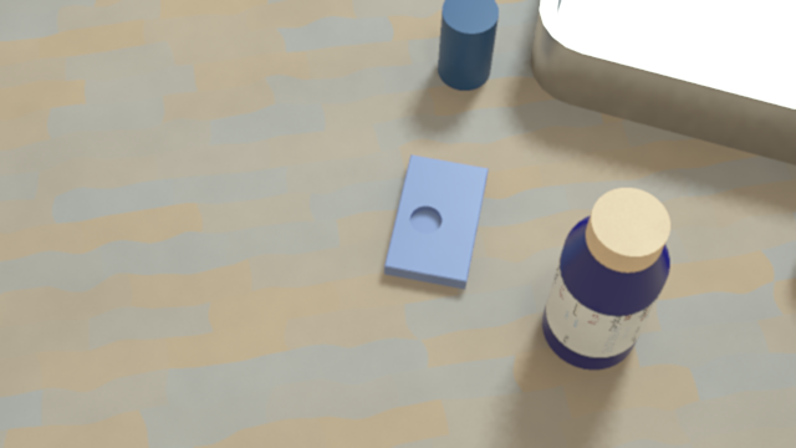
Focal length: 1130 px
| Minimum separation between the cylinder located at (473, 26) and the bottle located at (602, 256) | 118 millimetres |
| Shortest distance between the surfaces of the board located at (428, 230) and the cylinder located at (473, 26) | 48 millimetres |
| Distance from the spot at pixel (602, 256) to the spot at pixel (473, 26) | 156 millimetres |
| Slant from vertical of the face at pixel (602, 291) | 24 degrees |
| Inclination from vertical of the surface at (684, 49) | 90 degrees |
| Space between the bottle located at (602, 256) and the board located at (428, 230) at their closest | 37 millimetres |
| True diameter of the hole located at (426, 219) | 15 millimetres |
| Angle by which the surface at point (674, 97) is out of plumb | 0 degrees |
